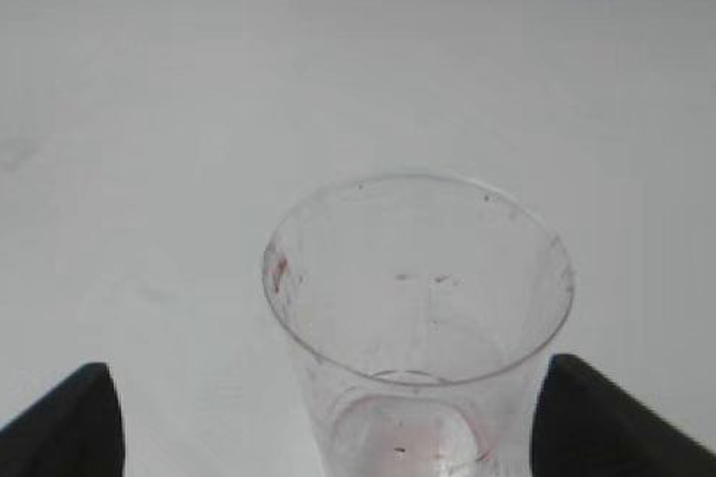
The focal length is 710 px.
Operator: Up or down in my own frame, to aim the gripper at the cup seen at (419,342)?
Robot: Down.
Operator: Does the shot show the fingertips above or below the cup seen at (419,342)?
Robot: Below.
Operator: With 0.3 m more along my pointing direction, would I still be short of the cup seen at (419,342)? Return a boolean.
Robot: False
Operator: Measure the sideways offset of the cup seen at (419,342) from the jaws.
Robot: Right by 0.034 m.
